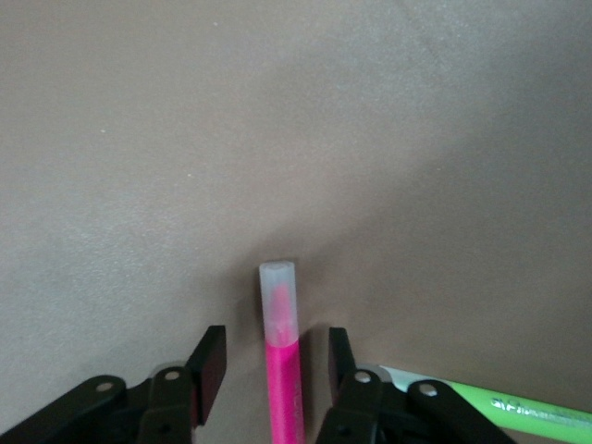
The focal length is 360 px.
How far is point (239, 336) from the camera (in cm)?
17.2
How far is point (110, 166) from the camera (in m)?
0.158
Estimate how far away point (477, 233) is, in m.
0.166
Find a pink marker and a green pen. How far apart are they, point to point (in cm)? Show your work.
Pink marker: at (276, 275), depth ≈ 16.1 cm
Green pen: at (524, 415), depth ≈ 17.1 cm
Gap across the image ≈ 13.8 cm
Depth gap = 17.1 − 16.1 = 1.0 cm
Total distance = √(gap across the image² + depth gap²) = √(13.8² + 1.0²) = 13.8 cm
